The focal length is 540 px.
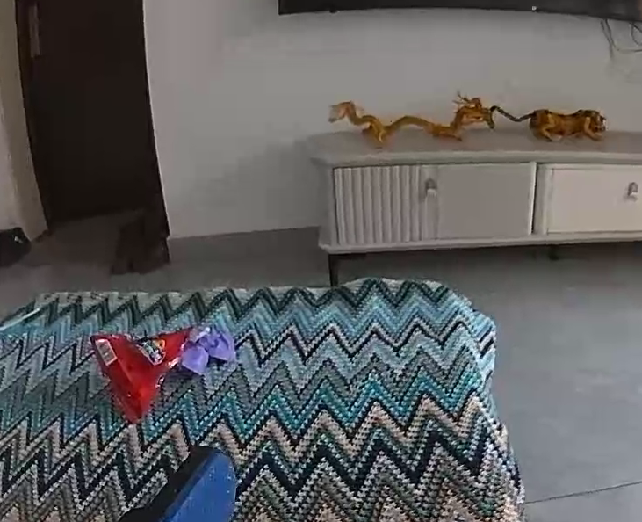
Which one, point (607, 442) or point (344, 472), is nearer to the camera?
point (344, 472)

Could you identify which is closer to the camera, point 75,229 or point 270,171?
point 270,171

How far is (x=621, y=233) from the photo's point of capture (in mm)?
1509

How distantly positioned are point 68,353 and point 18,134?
2.385m

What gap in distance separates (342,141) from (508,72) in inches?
22.77

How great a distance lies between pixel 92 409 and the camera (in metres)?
0.472

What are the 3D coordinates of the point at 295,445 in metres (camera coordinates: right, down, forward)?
(-0.024, 0.141, 0.406)

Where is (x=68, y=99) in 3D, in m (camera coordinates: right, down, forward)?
(-1.296, -0.791, 2.414)

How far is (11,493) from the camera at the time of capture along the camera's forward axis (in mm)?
376

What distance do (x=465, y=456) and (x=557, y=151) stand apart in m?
1.305

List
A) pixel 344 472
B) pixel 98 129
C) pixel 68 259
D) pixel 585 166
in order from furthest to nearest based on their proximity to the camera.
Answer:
pixel 98 129 → pixel 68 259 → pixel 585 166 → pixel 344 472

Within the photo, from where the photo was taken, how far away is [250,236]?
6.319 feet

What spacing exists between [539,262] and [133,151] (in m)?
1.900

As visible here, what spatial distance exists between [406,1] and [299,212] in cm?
78.1

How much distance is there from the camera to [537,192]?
1.484 metres

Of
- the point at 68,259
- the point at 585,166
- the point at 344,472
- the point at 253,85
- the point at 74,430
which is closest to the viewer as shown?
the point at 344,472

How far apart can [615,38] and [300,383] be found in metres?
1.675

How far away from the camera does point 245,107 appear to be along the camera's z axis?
1.739 m

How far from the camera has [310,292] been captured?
24.43 inches

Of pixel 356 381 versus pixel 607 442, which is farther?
pixel 607 442

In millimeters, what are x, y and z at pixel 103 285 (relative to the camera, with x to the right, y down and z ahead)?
(-810, 74, 1885)

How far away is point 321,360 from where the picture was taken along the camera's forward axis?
1.661ft

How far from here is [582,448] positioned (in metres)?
0.914
